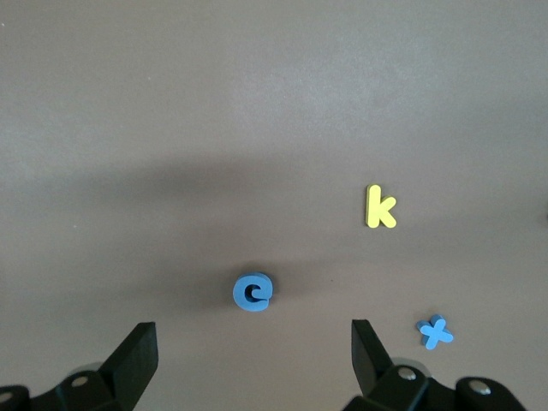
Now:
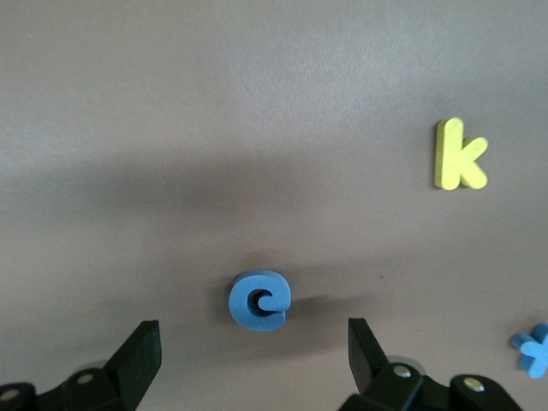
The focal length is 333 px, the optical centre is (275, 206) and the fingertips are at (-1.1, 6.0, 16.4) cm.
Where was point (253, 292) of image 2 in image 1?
[249, 286]
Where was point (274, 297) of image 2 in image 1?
[262, 290]
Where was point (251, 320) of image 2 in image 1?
[246, 304]
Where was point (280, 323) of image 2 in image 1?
[265, 306]
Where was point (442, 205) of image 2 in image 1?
[369, 236]
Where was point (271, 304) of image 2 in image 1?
[260, 294]
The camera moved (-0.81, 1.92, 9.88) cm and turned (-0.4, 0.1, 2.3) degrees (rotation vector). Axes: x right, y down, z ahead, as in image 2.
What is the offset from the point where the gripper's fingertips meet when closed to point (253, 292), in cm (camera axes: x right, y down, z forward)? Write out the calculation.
In image 1: (249, 286)
Lens distortion: small
Without the rotation = (249, 286) rotated by (0.4, -0.1, -2.3) degrees = (252, 285)
Parallax in y = 285 − 292 = -7 px, too small to triangulate
Depth ≈ 17.3 cm
Right of the camera = (x − centre x) × depth / focal length = (253 − 275) × 17.3 / 333 = -1.1 cm
Down from the camera = (y − centre y) × depth / focal length = (292 − 206) × 17.3 / 333 = 4.5 cm
Offset = (right, down, depth) − fingertips = (-1.1, 4.5, 17.3) − (-1.1, 6.0, 16.4) = (0.0, -1.5, 0.9) cm
If I closed now, would that point be between the fingertips? maybe
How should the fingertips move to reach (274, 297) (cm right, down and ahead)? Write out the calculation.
In image 1: (262, 290)
Lens distortion: small
Without the rotation = (262, 290) rotated by (0.4, -0.1, -2.3) degrees = (265, 288)
Parallax in x = 265 − 274 = -9 px, too small to triangulate
Depth ≈ 16.7 cm
Right of the camera = (x − centre x) × depth / focal length = (274 − 275) × 16.7 / 333 = -0.1 cm
Down from the camera = (y − centre y) × depth / focal length = (297 − 206) × 16.7 / 333 = 4.6 cm
Offset = (right, down, depth) − fingertips = (-0.1, 4.6, 16.7) − (-1.1, 6.0, 16.4) = (1.0, -1.4, 0.3) cm
If I closed now, would that point be between the fingertips? maybe
